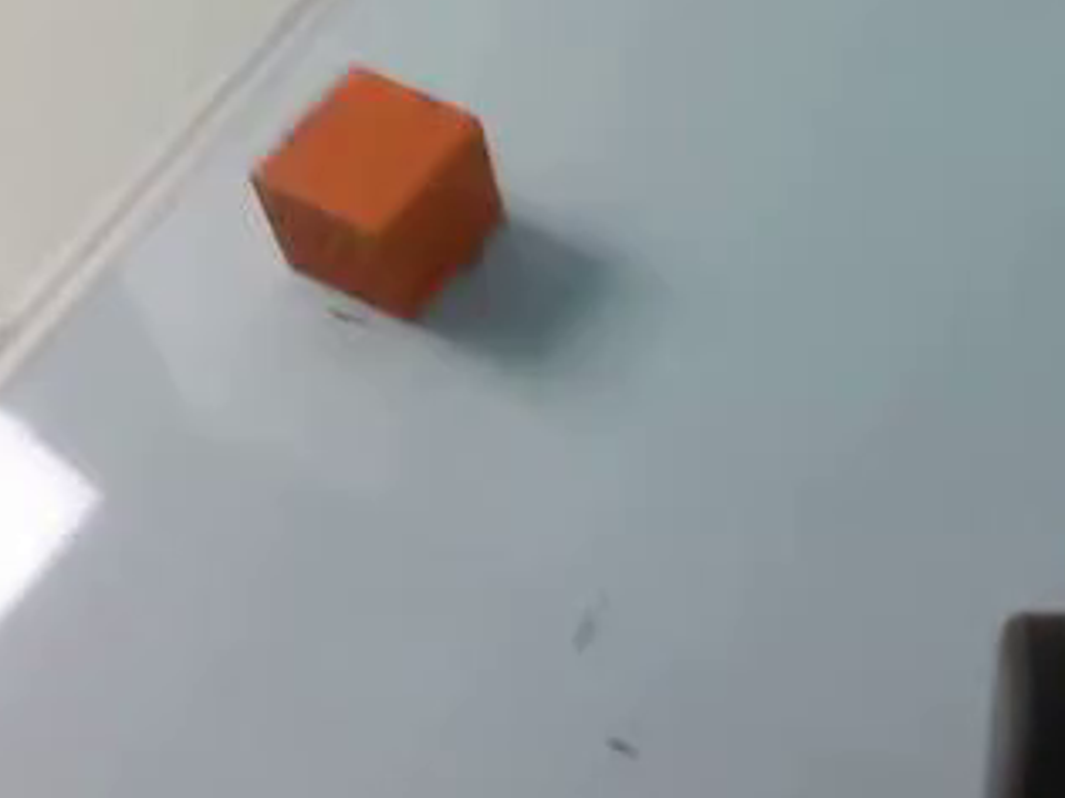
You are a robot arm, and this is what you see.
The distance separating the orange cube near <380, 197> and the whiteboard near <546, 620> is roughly 5.2 inches.
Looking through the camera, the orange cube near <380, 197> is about 23.9 inches away.
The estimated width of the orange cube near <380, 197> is 2.9 inches.
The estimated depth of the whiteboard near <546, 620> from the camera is 22.9 inches.
